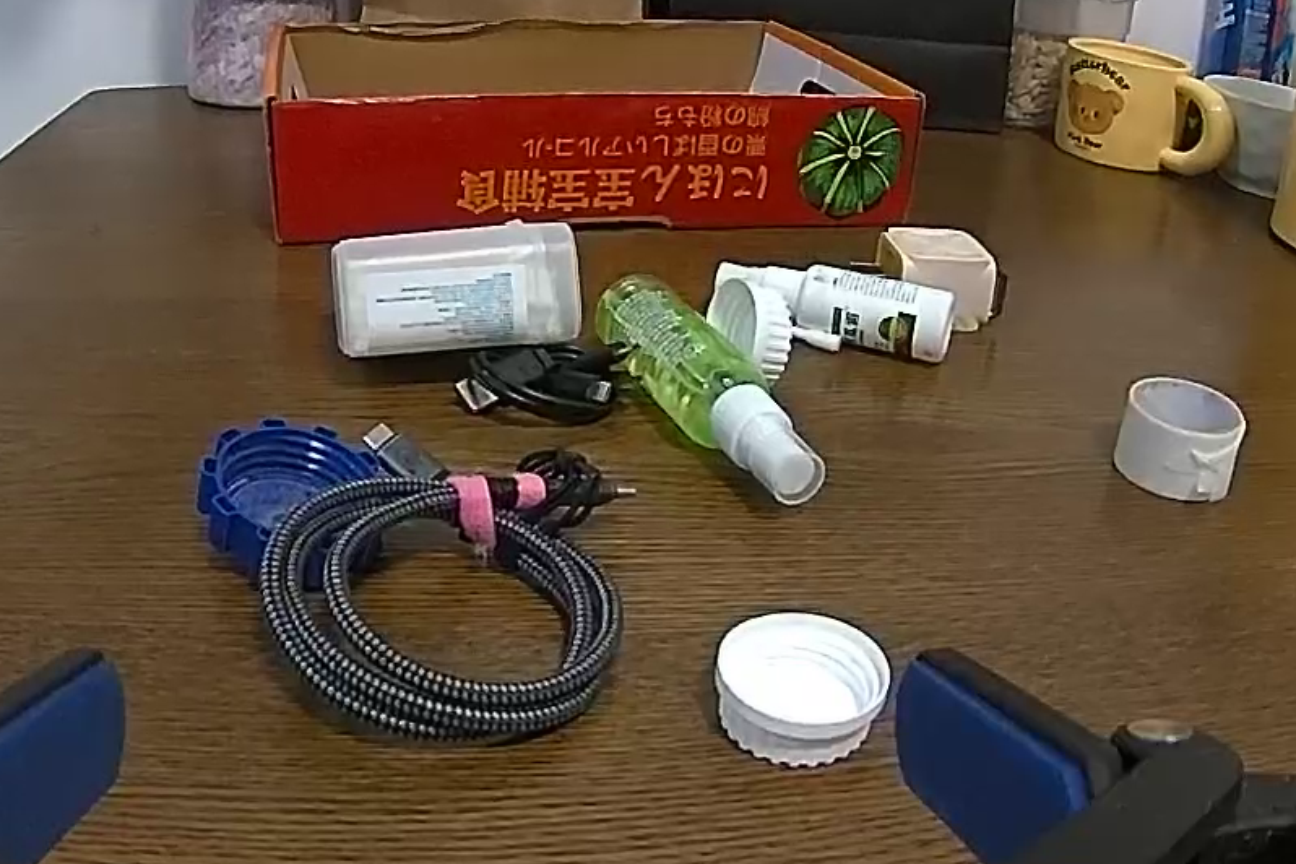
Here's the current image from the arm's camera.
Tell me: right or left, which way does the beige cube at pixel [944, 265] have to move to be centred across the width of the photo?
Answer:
Left.
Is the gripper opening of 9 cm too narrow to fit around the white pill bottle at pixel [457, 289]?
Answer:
No.
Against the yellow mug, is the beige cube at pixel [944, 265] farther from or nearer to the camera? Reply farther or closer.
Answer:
Closer.
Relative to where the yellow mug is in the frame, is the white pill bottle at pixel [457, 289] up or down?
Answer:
Down.
